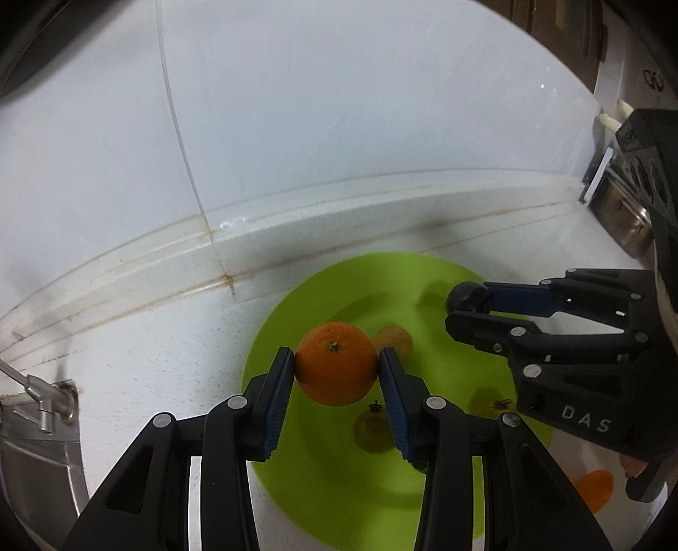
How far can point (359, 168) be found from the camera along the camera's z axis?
7.80 inches

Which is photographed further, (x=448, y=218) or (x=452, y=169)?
(x=448, y=218)

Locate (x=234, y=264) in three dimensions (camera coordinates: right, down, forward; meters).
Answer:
(-0.084, -0.019, 0.207)

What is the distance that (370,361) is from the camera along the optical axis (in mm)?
111

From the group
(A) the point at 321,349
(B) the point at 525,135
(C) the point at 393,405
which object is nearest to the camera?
(C) the point at 393,405

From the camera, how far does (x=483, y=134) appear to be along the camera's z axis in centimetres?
20.4

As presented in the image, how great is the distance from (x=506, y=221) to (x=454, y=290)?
0.750 feet

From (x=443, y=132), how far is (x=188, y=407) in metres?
0.304

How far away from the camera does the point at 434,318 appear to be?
18.8 cm

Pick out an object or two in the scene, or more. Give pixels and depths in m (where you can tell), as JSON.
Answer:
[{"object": "orange", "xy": [336, 368], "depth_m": 0.105}, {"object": "metal container", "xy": [623, 211]}, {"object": "lime green plate", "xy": [339, 487], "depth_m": 0.114}]

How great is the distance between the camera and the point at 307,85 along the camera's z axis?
130 mm

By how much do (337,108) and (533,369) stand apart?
18.6 cm

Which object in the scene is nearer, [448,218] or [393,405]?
[393,405]

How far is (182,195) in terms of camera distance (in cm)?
15.5

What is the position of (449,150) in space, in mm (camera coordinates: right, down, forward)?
(111, -132, 210)

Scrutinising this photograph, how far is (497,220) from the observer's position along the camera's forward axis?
11.18 inches

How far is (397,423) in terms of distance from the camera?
0.264ft

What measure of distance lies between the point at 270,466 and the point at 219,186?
7.21 inches
